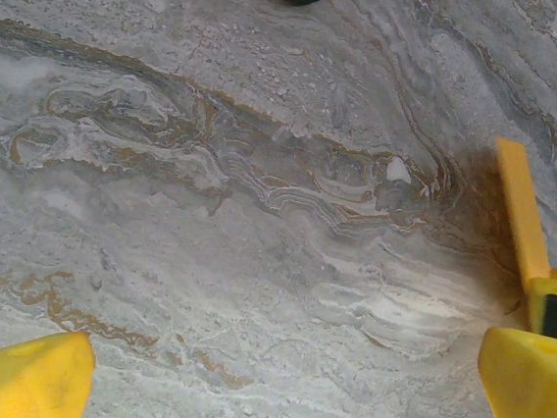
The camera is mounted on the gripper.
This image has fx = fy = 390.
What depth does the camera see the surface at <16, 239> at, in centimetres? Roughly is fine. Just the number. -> 16
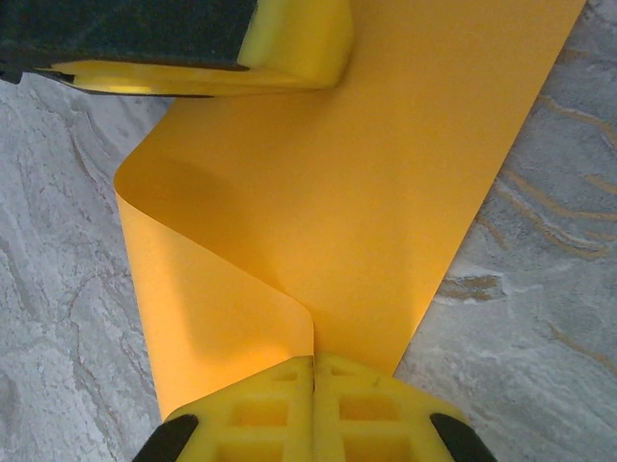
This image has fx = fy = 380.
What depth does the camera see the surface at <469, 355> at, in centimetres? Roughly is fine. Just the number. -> 8
